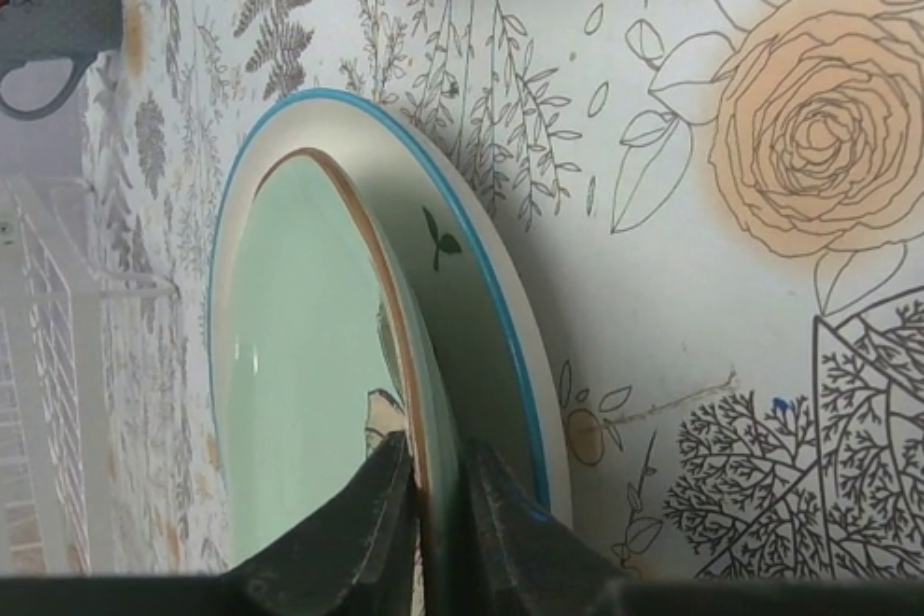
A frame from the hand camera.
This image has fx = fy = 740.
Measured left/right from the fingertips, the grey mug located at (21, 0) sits 23.0 centimeters left.
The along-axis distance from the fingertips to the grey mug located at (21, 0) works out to 31.5 centimeters.
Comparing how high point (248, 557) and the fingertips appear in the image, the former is lower.
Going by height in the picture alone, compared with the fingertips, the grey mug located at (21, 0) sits higher.
